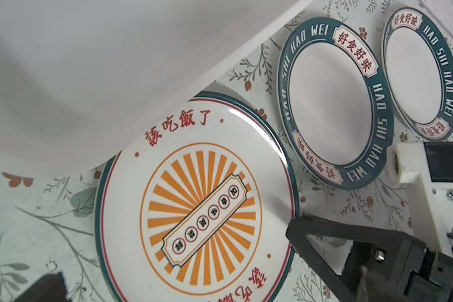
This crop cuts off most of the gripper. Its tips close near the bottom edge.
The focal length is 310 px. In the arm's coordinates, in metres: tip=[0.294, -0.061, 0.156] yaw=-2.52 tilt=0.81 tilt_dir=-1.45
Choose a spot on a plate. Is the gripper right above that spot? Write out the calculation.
Plate: pixel (198, 194)
Spot straight below the gripper: (117, 235)
Error right in the image ≈ 0.065 m
Error up in the image ≈ 0.026 m
Image right, in the arm's axes = (cos(yaw), sin(yaw)) = (cos(-2.52), sin(-2.52)) = (-0.813, -0.582)
Image up, in the arm's axes = (-sin(yaw), cos(yaw)) = (0.582, -0.813)
Move = error right · image right + error up · image up = 0.065 · (-0.813, -0.582) + 0.026 · (0.582, -0.813) = (-0.038, -0.059) m
New position = tip + move = (0.294, -0.061) + (-0.038, -0.059) = (0.256, -0.120) m
Length of the move = √((-0.038)² + (-0.059)²) = 0.070 m
Lined up (within 0.02 m)? 0.070 ≥ 0.02, so no
